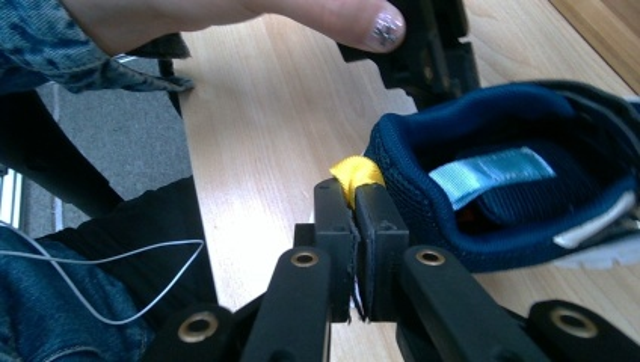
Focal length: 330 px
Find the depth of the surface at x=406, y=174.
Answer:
The depth is 100 mm.
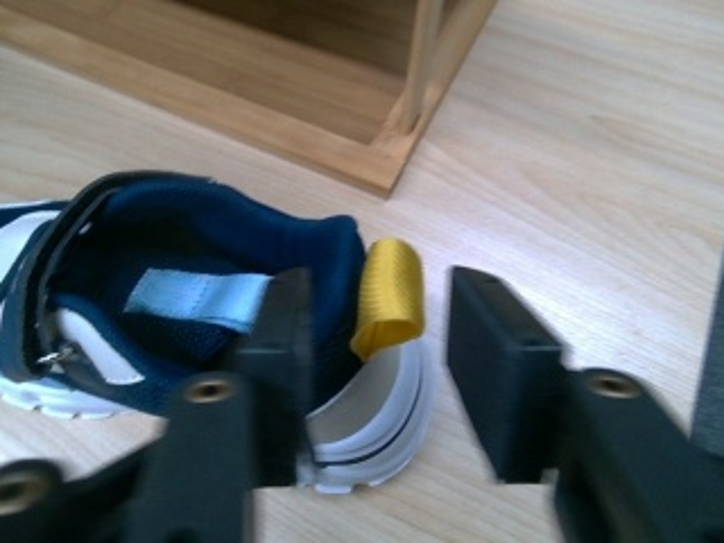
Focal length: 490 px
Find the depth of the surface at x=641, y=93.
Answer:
The depth is 293 mm.
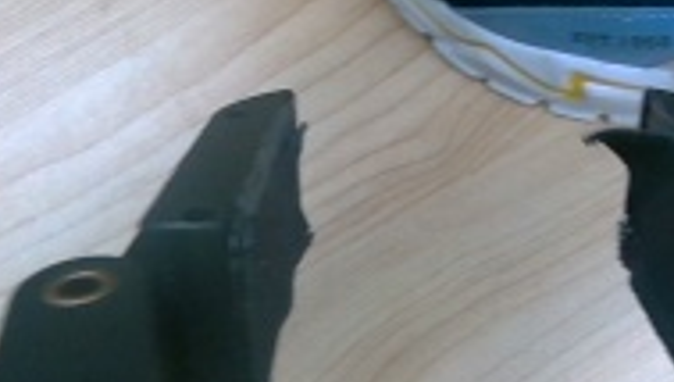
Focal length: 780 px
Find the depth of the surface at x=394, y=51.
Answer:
The depth is 232 mm.
